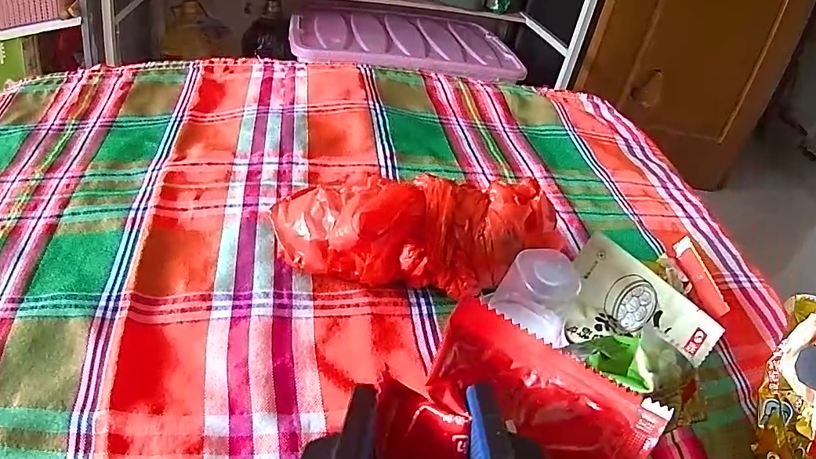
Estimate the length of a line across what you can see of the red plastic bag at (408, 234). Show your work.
Actual span ~ 11.9 cm
Edges: (274, 228), (562, 242)
Span in pixels = sqrt((562 - 274)**2 + (242 - 228)**2) = 288 px
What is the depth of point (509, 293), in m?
0.17
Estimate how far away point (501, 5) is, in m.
1.11
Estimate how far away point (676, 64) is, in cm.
112.8
